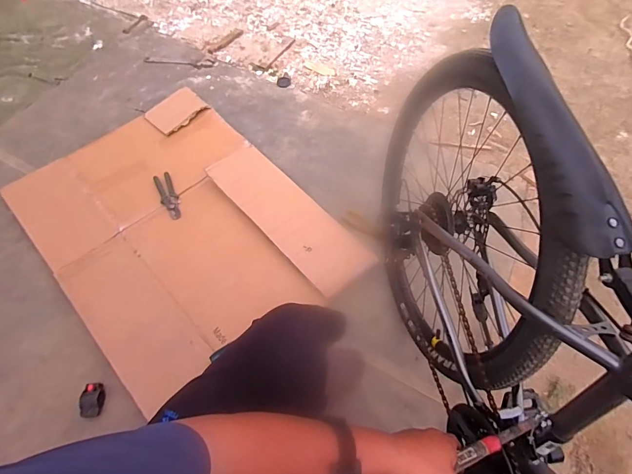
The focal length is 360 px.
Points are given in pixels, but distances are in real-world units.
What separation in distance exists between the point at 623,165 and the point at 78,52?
2.115 m

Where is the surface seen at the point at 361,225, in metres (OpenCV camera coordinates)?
(0.136, -0.036, 1.070)

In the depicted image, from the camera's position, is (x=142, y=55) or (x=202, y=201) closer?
(x=202, y=201)

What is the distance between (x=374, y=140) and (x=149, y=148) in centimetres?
75.6

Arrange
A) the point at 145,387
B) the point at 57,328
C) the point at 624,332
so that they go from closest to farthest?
the point at 624,332 < the point at 145,387 < the point at 57,328

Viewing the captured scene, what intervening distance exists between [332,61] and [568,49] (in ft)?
3.415

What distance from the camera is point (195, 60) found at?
57.95 inches

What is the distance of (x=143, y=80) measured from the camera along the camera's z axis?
141.1 centimetres

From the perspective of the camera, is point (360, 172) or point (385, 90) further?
point (385, 90)

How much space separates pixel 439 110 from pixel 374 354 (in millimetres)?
968

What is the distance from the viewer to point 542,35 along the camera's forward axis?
1.642 m

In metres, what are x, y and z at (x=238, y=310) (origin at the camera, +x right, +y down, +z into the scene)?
(-0.204, 0.193, 0.953)

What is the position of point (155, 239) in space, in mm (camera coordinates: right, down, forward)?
(-469, 8, 1061)

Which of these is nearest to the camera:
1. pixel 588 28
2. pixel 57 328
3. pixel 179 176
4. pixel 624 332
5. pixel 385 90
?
pixel 624 332

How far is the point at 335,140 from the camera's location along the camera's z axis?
1271 millimetres

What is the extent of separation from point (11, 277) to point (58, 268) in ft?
0.455

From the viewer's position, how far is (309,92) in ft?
4.675

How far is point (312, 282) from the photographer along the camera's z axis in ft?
3.238

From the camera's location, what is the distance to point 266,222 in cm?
106.5

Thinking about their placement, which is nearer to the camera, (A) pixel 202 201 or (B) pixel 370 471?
(B) pixel 370 471

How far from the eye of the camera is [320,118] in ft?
4.435

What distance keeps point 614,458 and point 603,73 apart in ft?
4.773

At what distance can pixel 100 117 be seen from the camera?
1.322 meters
